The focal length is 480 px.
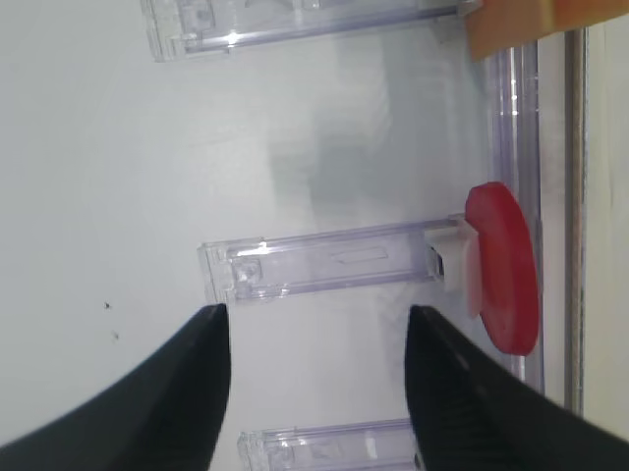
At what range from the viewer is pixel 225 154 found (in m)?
0.261

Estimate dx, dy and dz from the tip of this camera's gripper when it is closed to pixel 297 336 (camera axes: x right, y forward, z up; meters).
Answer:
(-0.012, 0.167, -0.045)

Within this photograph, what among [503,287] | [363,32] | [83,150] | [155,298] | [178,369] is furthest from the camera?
[155,298]

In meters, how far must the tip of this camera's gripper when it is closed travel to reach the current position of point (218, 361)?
0.027

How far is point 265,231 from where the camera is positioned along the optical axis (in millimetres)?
272

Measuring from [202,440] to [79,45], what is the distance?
8.85 inches

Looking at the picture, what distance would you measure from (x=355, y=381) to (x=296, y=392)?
0.121 feet

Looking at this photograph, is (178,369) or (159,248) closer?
(178,369)

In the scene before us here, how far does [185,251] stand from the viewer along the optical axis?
276mm

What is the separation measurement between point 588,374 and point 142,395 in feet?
0.959

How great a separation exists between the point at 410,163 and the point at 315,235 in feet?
0.215

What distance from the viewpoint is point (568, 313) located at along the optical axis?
0.903ft

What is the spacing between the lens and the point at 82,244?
27.7cm

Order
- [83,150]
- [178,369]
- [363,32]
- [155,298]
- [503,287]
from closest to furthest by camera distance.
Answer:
[178,369] < [503,287] < [363,32] < [83,150] < [155,298]

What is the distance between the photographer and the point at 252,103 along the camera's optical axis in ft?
0.833

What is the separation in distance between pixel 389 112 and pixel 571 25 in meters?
0.098

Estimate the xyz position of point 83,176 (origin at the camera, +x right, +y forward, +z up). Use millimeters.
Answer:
(-128, 267, 21)

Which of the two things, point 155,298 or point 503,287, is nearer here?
point 503,287

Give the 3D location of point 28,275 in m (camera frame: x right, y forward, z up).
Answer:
(-0.167, 0.283, -0.035)

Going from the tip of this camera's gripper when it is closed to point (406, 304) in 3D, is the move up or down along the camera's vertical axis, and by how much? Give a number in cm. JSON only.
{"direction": "down", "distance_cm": 2.5}

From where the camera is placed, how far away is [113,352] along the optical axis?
29.4cm

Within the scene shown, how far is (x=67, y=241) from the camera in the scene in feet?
0.908

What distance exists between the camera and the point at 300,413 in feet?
0.988

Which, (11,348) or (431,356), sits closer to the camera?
(431,356)

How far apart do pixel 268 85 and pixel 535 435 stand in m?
0.216

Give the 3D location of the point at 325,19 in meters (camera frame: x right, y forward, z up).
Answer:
(0.005, 0.241, 0.097)

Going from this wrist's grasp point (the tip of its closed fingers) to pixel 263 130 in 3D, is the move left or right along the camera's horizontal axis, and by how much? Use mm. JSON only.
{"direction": "left", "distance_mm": 29}
